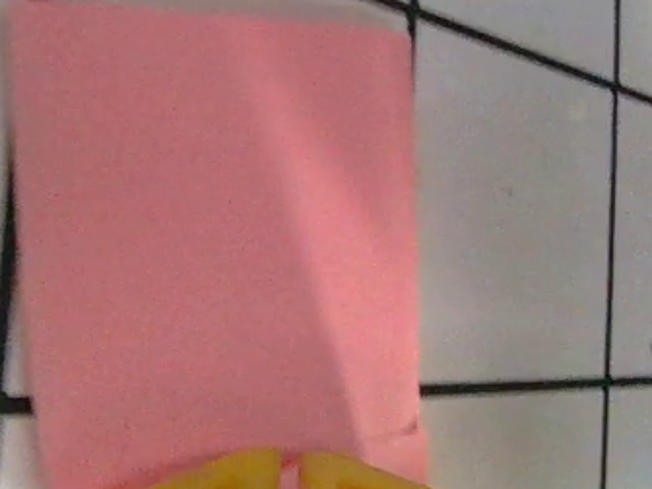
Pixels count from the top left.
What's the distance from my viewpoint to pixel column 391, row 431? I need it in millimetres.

It's 199 millimetres away.

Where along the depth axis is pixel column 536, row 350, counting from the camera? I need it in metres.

I'd say 0.238 metres.

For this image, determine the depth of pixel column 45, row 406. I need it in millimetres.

Estimated at 141 millimetres.

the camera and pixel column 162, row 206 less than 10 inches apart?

Yes

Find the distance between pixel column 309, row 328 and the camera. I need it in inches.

Estimated at 7.1 inches.

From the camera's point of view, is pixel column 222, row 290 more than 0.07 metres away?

Yes

